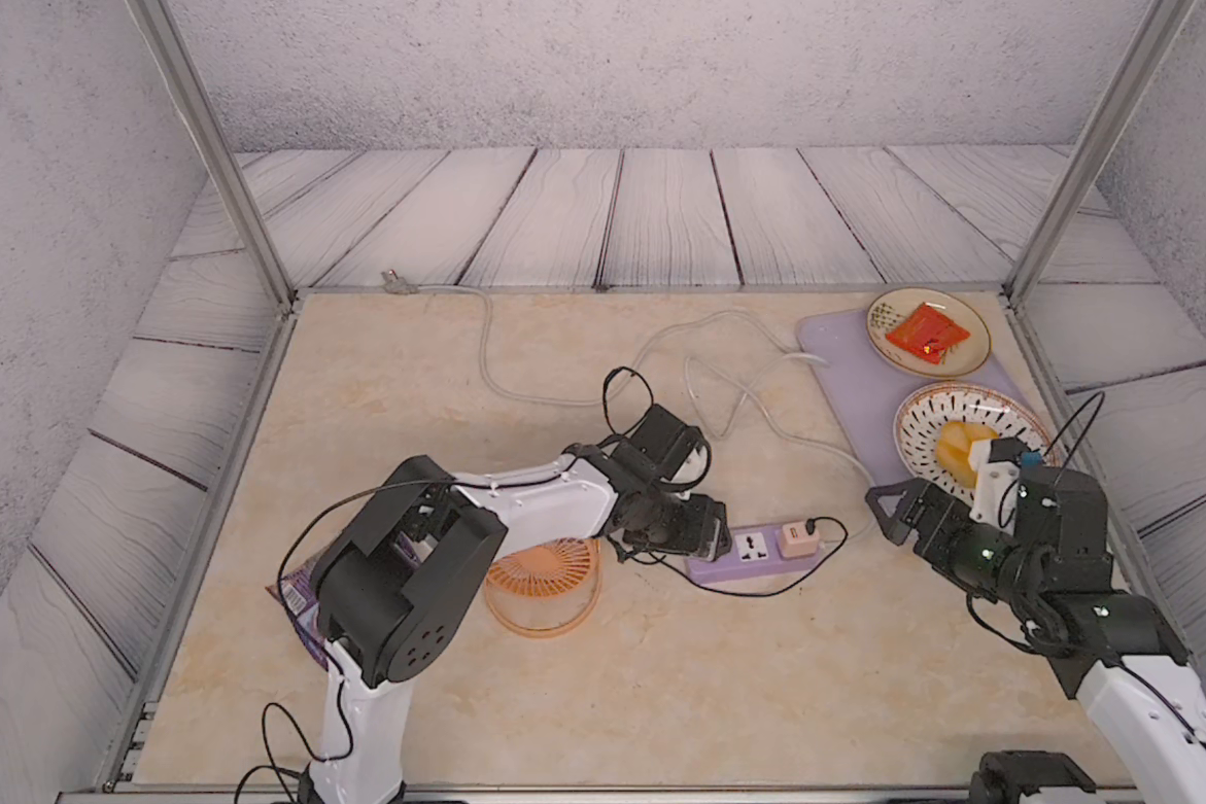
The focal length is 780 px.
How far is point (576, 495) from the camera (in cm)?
64.9
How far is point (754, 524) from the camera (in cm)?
96.9
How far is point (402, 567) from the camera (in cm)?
53.4
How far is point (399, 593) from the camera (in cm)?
51.5
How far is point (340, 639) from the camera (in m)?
0.548
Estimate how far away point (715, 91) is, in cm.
101.1
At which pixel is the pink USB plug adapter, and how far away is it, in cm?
(793, 535), 87.9 cm
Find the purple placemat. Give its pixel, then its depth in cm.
(865, 392), 109.3 cm
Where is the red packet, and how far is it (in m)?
(929, 330), 1.143 m
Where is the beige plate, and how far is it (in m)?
(962, 357), 1.134 m
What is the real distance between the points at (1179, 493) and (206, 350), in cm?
124.4
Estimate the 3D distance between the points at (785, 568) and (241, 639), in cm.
62.7
